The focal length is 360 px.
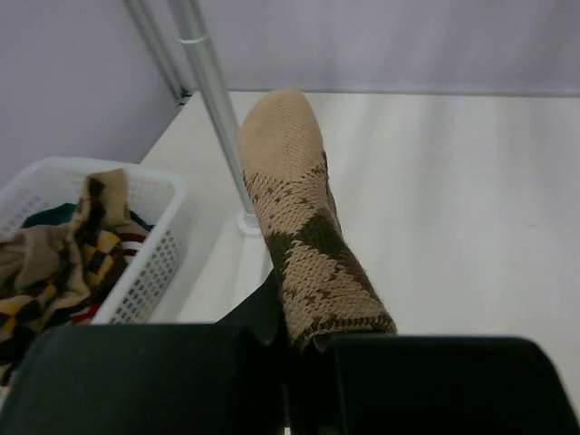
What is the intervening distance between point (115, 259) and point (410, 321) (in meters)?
0.310

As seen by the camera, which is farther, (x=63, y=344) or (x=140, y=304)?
(x=140, y=304)

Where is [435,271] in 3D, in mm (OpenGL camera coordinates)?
(154, -59, -386)

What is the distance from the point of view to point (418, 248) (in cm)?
40.7

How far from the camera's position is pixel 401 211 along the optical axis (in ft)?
1.456

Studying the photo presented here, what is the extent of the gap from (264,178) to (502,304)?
34.5 centimetres

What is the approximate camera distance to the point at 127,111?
663mm

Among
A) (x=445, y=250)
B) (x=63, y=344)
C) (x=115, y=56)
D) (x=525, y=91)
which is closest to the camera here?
(x=63, y=344)

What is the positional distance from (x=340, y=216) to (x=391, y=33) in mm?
312

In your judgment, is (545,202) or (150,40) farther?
(150,40)

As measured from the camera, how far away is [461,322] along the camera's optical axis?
1.140 ft

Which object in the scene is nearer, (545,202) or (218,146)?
(545,202)

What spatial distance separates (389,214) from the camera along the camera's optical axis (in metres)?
0.445

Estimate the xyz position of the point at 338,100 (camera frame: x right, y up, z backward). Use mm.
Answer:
(76, 205, -615)

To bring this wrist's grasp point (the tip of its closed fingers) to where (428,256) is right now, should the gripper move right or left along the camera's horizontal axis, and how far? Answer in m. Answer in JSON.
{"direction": "right", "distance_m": 0.150}

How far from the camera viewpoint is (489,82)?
1.819ft

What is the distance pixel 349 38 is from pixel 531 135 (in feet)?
1.019

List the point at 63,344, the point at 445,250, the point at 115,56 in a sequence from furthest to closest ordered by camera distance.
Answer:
the point at 115,56, the point at 445,250, the point at 63,344

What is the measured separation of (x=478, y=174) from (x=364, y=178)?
14.7 cm

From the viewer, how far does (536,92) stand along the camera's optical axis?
1.784ft

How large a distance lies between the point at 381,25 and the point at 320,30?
0.323ft

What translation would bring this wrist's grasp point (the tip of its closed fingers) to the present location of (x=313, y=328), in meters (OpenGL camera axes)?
(0.003, -0.003, 0.080)

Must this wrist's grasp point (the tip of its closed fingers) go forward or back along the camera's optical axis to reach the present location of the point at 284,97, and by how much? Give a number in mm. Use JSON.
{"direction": "back", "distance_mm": 41}

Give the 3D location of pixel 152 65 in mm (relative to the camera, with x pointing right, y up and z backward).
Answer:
(-286, 306, -706)

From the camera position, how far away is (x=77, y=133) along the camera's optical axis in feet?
1.885

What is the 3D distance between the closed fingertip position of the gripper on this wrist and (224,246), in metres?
0.325

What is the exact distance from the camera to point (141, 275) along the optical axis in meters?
0.362
